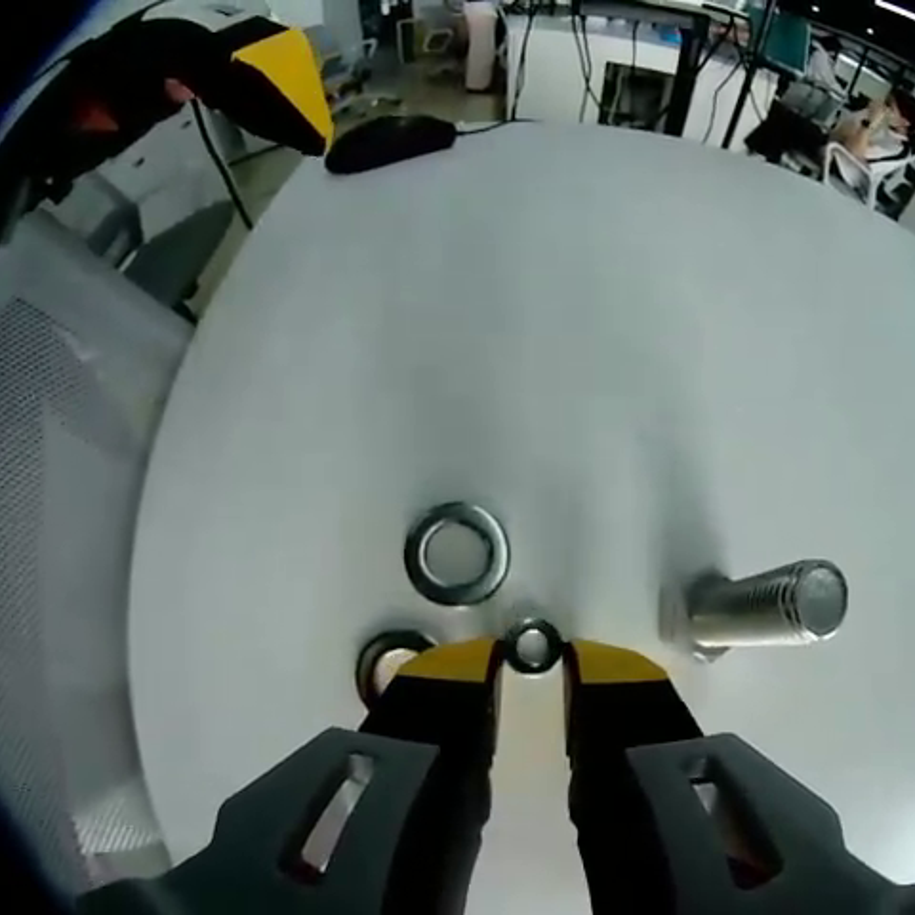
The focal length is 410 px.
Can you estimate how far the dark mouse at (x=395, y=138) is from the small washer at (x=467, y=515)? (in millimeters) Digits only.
304
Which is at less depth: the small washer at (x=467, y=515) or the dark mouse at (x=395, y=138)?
small washer
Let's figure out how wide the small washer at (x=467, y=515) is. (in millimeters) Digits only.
35
